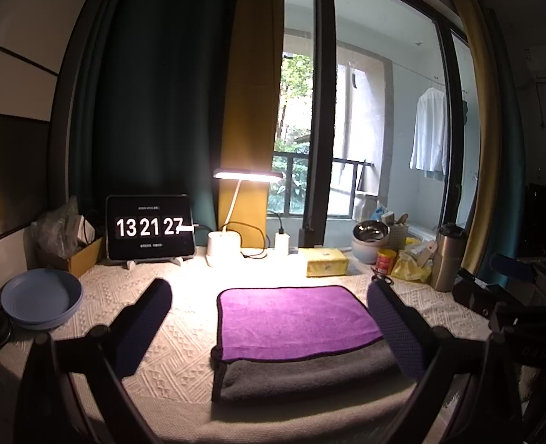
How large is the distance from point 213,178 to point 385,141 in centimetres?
226.2

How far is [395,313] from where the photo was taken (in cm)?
8.1

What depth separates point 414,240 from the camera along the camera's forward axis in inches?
29.32

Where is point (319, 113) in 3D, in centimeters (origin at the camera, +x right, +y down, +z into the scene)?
(16.9, -38.6, 76.9)

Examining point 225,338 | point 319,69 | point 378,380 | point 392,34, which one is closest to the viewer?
point 378,380

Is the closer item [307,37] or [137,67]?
[137,67]

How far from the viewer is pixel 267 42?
1.704 ft

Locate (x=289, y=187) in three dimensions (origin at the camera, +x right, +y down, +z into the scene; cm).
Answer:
(17.1, -35.3, 241.2)

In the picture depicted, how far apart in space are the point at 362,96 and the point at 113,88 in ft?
8.855

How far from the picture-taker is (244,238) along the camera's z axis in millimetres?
701

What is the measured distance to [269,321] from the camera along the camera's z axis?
0.402 m

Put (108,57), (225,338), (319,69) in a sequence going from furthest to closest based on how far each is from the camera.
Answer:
1. (319,69)
2. (108,57)
3. (225,338)

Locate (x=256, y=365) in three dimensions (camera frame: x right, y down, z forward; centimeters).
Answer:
(-2.2, 19.9, 28.3)

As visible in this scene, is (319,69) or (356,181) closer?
(319,69)

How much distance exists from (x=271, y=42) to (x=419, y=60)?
2.639m

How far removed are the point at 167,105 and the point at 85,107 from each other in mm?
256

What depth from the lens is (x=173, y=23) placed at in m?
0.456

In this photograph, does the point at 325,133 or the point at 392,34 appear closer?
the point at 325,133

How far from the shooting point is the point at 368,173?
8.338ft

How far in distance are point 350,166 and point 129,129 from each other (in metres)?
2.400

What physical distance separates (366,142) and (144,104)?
254.1 cm

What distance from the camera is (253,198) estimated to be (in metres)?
0.657

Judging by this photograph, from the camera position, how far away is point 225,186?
2.123ft
